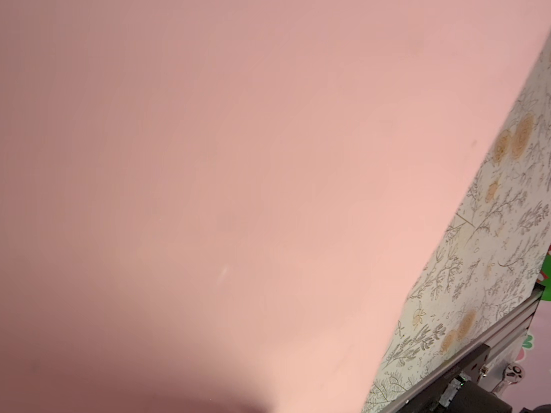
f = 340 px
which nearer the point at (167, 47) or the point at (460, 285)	The point at (167, 47).
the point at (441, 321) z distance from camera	34.7 centimetres.
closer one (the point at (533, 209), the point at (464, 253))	The point at (464, 253).
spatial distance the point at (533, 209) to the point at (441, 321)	19.7 centimetres.
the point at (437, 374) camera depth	37.8 centimetres.
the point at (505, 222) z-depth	38.0 centimetres.
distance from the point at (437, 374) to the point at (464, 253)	14.9 centimetres.
